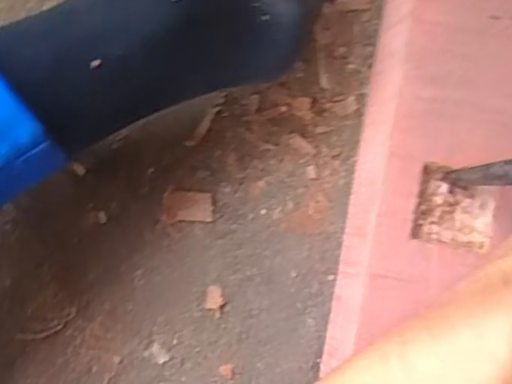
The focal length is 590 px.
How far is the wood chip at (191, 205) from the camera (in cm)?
40.9
